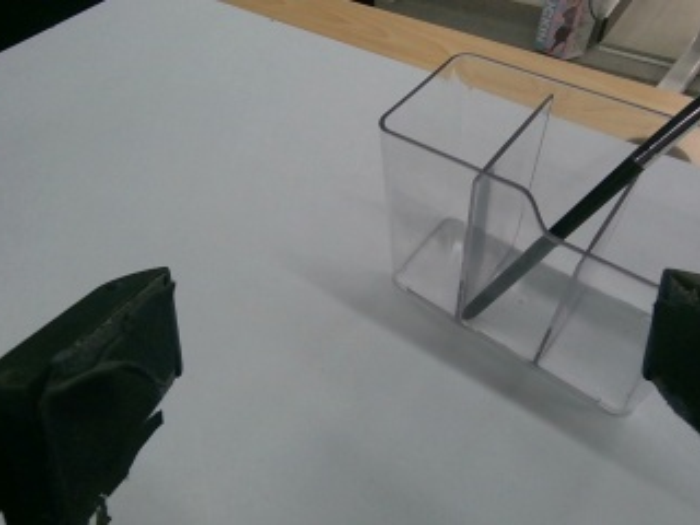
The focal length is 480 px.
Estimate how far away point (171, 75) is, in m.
0.404
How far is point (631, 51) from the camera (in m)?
1.519
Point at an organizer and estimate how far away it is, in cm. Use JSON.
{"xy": [510, 158], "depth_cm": 18.1}
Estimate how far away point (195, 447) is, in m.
0.213
